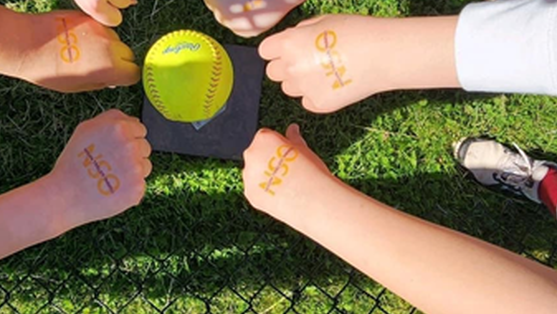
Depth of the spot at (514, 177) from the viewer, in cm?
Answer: 107.9cm
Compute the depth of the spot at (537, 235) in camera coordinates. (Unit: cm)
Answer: 111.0cm
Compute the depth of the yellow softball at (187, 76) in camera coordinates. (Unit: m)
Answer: 0.908m
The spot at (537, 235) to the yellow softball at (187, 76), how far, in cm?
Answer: 56.3cm
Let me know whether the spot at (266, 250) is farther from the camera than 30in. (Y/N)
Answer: Y
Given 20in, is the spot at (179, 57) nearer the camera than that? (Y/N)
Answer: N
